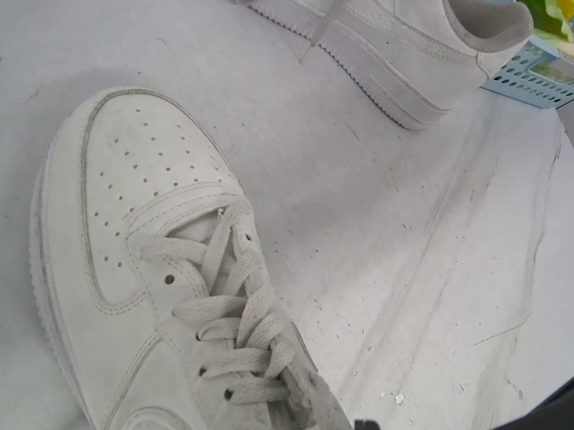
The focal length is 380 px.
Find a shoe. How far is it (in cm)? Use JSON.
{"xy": [206, 401], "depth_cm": 13.1}
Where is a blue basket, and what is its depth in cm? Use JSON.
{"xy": [543, 76], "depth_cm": 41.0}
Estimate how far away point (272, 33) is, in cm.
29.1
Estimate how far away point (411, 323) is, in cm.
30.1
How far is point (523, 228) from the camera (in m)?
0.422
